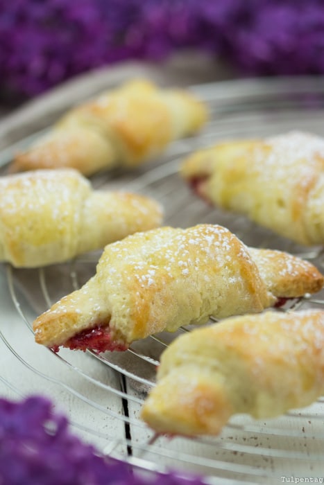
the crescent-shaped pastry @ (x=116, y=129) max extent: 3.7 inches
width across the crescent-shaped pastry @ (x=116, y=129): 1.4 inches
